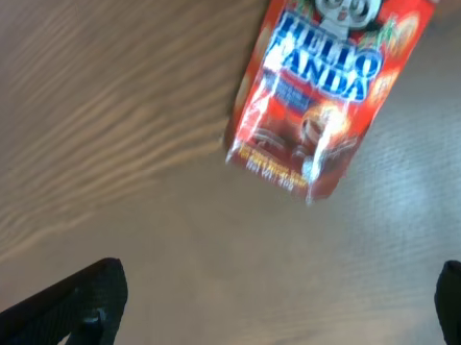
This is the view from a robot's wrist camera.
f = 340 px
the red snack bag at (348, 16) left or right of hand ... right
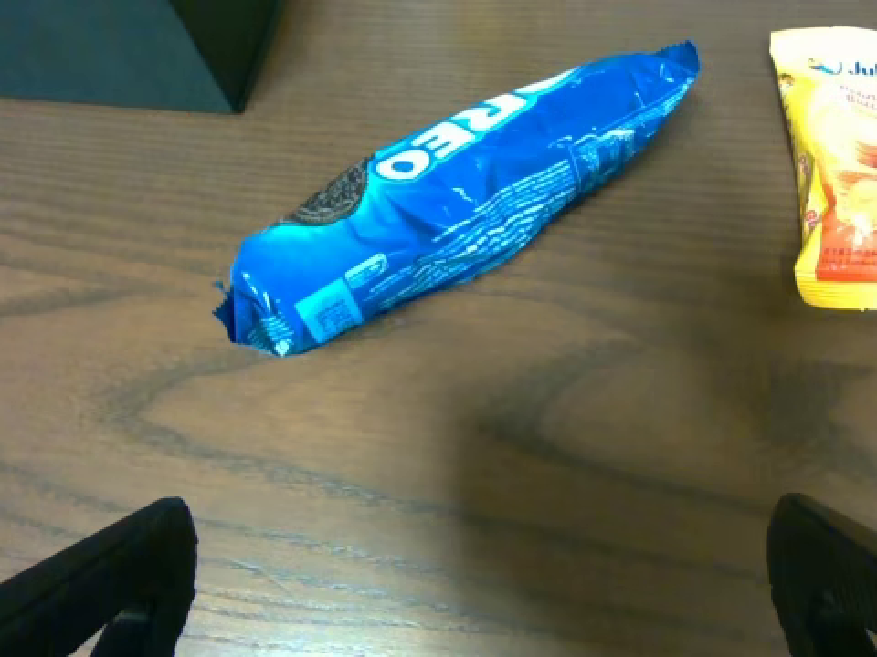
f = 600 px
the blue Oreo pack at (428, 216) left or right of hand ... left
